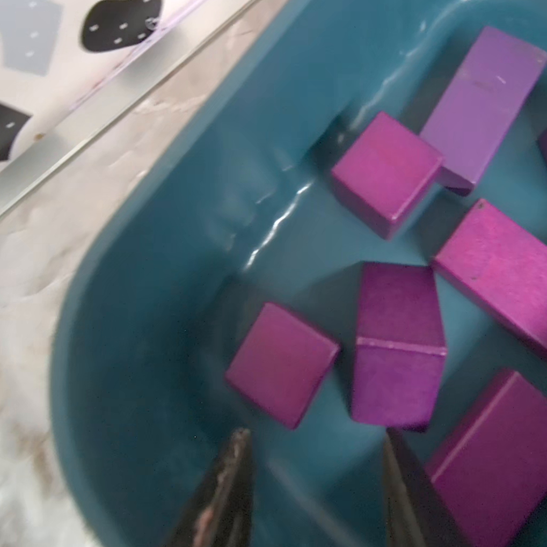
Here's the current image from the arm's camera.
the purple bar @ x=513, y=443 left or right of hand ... Right.
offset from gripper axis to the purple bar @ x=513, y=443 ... Right 6.8 cm, down 2.9 cm.
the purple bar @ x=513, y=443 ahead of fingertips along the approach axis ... 2.1 cm.
